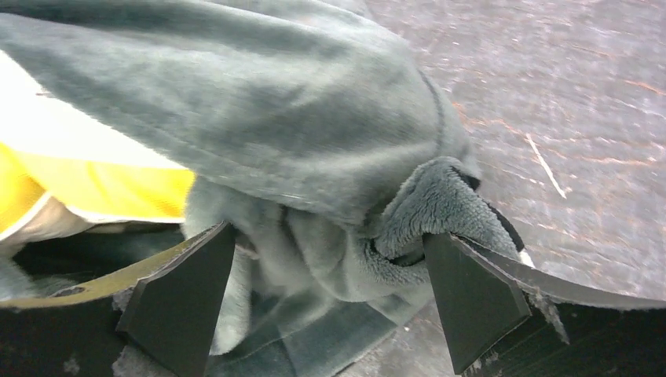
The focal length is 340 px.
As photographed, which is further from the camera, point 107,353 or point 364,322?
point 364,322

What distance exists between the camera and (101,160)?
0.154m

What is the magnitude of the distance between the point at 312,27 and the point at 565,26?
0.355 meters

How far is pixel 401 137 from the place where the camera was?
16.4 cm

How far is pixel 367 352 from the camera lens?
269 millimetres

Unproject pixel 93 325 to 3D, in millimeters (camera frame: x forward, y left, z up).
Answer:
(62, 44, -25)

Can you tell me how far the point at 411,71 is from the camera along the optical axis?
7.39 inches

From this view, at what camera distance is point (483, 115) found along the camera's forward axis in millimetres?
343

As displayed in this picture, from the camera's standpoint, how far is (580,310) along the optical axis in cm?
5.6

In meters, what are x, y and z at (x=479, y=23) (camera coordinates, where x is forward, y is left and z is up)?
(0.397, -0.174, 0.196)

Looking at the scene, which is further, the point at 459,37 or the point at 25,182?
the point at 459,37

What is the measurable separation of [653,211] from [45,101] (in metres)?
0.419

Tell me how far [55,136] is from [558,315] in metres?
0.190

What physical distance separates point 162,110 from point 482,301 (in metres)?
0.138

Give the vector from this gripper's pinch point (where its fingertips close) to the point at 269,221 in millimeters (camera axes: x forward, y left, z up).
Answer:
(2, 26, 2)

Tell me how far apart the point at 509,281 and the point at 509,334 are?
1.2 centimetres

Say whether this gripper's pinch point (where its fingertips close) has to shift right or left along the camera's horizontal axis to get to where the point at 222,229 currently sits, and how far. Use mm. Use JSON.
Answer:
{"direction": "left", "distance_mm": 41}

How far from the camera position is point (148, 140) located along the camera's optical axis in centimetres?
14.1

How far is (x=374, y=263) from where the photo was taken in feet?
0.492

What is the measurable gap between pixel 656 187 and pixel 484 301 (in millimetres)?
313

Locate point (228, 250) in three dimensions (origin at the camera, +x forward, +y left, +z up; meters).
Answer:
(0.141, 0.042, -0.025)

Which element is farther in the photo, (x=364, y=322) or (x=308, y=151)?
(x=364, y=322)

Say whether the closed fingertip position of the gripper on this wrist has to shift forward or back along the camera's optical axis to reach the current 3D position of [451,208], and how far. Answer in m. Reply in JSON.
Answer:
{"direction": "back", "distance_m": 0.023}

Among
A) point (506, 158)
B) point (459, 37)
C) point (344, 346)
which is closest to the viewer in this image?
point (344, 346)

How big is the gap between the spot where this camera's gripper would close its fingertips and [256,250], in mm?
36

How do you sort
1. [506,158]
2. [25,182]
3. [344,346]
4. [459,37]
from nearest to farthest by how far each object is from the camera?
[25,182] < [344,346] < [506,158] < [459,37]

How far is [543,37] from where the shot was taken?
37.5 centimetres
